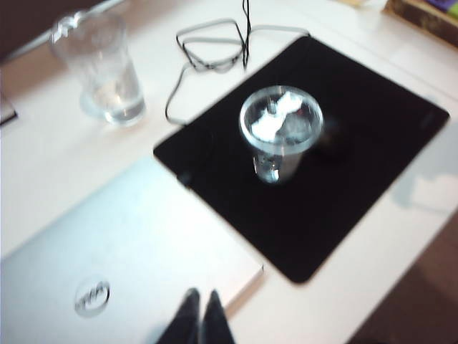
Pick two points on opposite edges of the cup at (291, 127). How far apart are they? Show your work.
True span ~ 9.2 cm
Edge pixels: (248, 144), (323, 116)
Apparent span = sqrt((323 - 248)**2 + (144 - 116)**2) = 80 px
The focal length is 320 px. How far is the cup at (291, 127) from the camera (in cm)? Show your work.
Distance from the camera = focal length * true span / apparent span = 320 * 9.2 / 80 = 36.8 cm
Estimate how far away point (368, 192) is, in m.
0.439
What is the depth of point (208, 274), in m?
0.374
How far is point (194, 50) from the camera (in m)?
0.588
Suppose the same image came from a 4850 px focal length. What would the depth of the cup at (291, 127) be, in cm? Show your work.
Distance from the camera = focal length * true span / apparent span = 4850 * 9.2 / 80 = 557.8 cm
